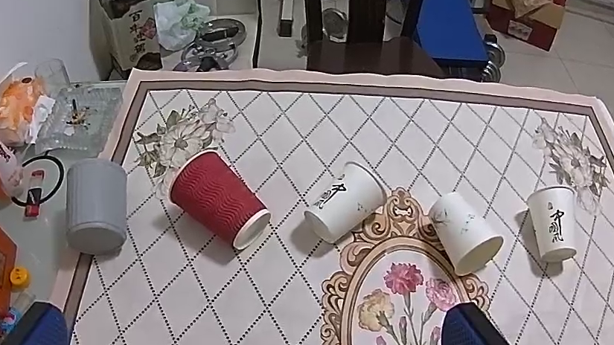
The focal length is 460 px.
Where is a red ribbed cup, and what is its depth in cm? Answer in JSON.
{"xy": [204, 189], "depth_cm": 55.4}
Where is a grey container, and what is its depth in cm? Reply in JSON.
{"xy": [97, 186], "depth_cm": 56.5}
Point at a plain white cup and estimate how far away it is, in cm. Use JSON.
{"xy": [469, 239], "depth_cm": 49.7}
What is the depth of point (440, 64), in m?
1.607
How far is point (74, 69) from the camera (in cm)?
109.9
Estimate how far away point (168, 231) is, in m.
0.607
